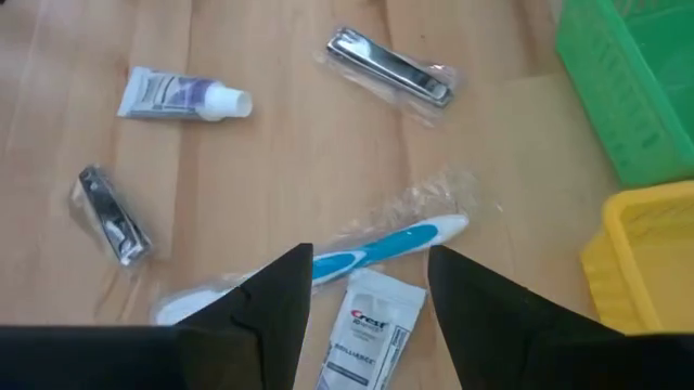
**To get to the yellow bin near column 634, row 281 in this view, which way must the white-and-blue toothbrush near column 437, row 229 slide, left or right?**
right

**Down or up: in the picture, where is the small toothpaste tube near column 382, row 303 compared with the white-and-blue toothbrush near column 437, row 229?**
down

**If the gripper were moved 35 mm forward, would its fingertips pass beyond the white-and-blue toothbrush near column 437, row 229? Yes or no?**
No

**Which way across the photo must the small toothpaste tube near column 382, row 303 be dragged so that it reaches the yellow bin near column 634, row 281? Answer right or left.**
right

